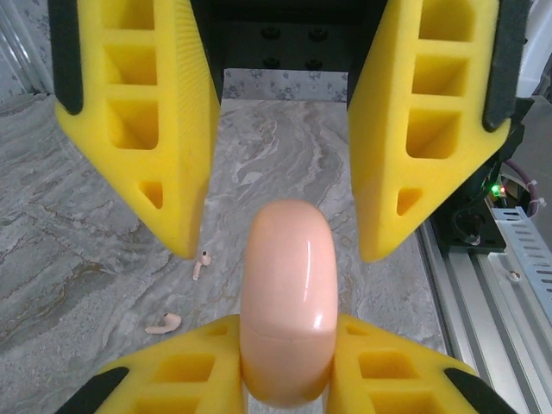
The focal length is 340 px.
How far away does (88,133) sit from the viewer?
0.068 meters

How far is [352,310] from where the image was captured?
0.320m

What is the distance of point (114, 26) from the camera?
0.228ft

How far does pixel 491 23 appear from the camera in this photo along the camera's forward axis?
6.6 centimetres

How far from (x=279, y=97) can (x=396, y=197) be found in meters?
0.674

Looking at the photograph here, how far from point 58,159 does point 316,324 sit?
1.842 ft

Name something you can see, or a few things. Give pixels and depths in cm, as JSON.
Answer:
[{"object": "worktop", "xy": [86, 216], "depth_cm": 41.4}, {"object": "earbuds", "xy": [172, 322], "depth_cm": 31.3}, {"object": "charging case", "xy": [287, 276], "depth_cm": 6.4}]

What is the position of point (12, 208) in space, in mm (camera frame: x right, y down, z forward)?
(-341, 1, 426)

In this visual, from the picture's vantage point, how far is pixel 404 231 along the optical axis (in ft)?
0.235

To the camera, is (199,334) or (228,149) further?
(228,149)

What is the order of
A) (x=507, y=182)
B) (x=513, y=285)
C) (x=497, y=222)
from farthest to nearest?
(x=507, y=182) → (x=497, y=222) → (x=513, y=285)

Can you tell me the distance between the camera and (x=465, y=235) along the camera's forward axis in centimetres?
36.6

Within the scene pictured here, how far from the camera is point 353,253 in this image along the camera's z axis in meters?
0.369

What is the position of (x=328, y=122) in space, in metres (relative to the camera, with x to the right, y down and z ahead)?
(0.080, -0.141, 0.566)

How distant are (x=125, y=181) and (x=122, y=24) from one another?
34 millimetres

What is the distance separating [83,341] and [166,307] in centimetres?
7.5

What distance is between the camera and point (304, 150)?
1.672 ft

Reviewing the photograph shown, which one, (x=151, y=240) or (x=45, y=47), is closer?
(x=151, y=240)
